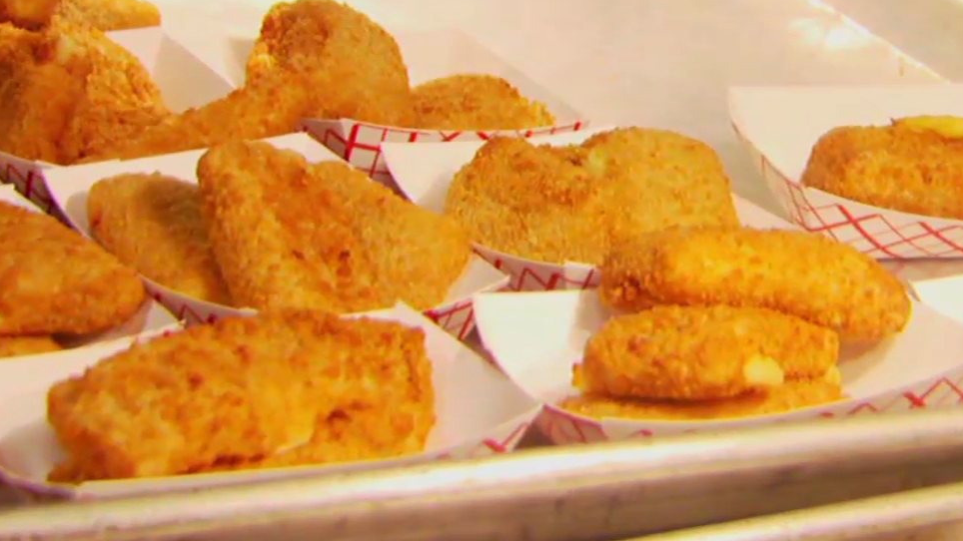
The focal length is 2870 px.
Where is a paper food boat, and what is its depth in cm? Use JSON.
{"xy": [36, 449], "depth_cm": 61.2}
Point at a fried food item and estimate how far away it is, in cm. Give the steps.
Location: (249, 397)
Edge pixels: (49, 420), (433, 374)
Size in pixels = √((433 - 49)² + (420 - 374)²) = 387 px
Actual size ≈ 8.2 cm
Depth = focal length × actual size / size in pixels = 2870 × 8.2 / 387 = 60.8 cm
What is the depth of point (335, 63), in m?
0.792
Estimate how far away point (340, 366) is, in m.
0.619
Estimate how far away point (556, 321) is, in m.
0.697
